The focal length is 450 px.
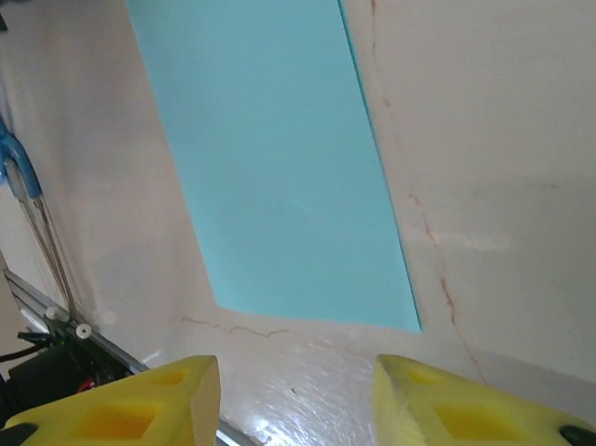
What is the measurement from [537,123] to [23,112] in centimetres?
34.3

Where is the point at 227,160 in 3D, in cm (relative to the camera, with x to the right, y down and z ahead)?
(-2.6, -2.3, 16.5)

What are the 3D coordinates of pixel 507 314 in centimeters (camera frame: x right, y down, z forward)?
(5.1, 2.2, 10.8)

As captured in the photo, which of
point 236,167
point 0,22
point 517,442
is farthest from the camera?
point 0,22

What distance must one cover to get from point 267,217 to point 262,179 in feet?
0.048

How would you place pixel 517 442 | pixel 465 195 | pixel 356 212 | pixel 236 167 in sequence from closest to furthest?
pixel 517 442
pixel 465 195
pixel 356 212
pixel 236 167

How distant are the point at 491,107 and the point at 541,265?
36 millimetres

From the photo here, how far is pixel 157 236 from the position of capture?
232 mm

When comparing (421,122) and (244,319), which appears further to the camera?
(244,319)

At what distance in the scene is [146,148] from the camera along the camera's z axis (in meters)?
0.206

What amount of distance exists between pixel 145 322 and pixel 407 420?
0.846ft

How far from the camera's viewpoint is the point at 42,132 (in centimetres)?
30.4

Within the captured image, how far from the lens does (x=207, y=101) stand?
0.160m

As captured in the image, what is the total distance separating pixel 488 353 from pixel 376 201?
49mm

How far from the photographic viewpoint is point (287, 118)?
5.35 inches

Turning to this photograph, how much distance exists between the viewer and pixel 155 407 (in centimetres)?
7.0

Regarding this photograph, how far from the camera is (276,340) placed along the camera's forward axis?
0.187 m

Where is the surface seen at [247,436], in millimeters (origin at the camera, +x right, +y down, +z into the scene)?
(-28, 117, 246)

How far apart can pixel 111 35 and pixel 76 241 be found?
19.8 cm

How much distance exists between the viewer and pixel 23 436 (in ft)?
0.200

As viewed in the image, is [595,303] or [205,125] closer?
[595,303]

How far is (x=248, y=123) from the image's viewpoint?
5.86 inches

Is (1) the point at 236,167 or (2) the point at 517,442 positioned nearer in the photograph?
(2) the point at 517,442
